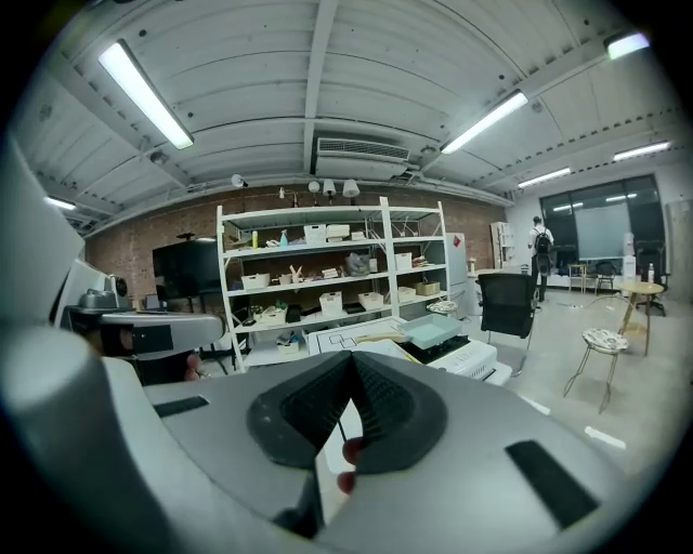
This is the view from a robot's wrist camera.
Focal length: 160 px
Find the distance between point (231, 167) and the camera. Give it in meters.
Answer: 2.084 m
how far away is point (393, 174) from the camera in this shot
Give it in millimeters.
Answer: 2481 mm
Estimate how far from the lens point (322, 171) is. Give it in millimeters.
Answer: 2252 mm
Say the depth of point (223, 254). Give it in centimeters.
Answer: 161.5 cm
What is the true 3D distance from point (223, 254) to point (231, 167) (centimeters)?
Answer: 170.9 cm
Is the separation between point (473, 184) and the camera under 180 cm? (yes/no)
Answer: No
